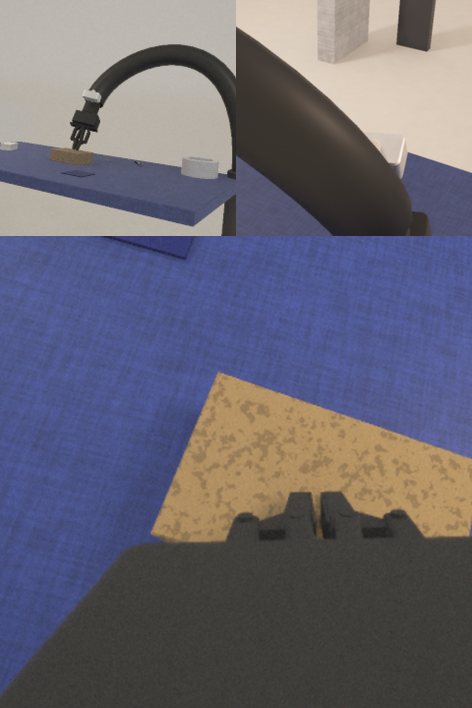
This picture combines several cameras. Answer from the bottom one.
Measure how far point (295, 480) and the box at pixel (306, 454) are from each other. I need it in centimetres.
1.2 centimetres.
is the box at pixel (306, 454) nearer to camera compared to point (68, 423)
Yes.
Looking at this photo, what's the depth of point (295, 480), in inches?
6.4 inches.
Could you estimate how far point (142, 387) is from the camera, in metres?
0.210 metres.
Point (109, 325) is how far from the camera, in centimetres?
21.8 centimetres.
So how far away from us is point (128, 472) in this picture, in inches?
7.9 inches.
